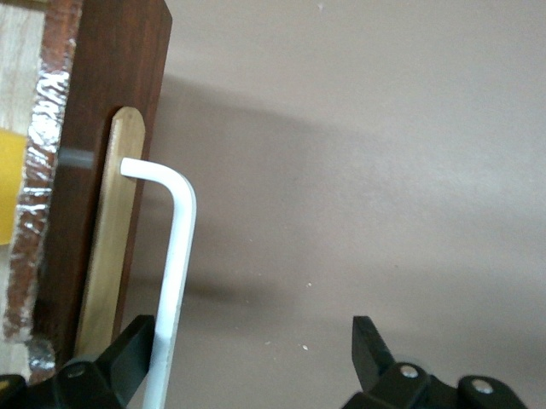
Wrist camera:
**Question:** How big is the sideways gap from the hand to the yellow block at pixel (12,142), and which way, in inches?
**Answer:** 4.9 inches to the left.

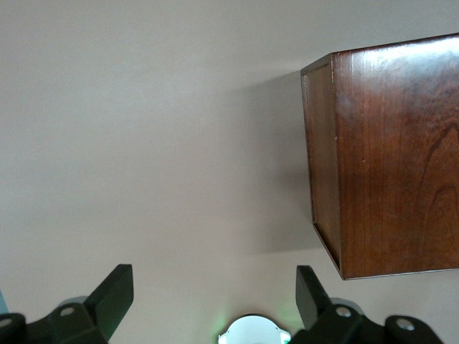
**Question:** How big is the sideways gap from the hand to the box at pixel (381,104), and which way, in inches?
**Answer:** 8.4 inches to the right.

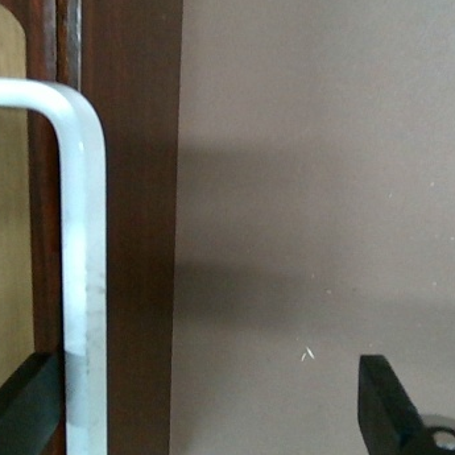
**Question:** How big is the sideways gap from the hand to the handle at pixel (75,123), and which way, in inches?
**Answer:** 1.4 inches to the left.

